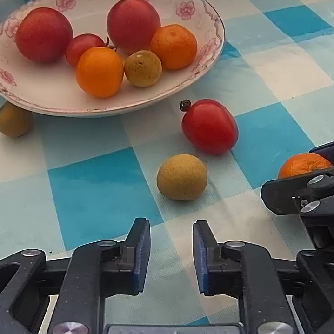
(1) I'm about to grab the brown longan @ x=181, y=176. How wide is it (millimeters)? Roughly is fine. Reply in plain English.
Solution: Looks like 28 mm.
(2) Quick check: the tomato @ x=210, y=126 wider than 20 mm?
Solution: Yes.
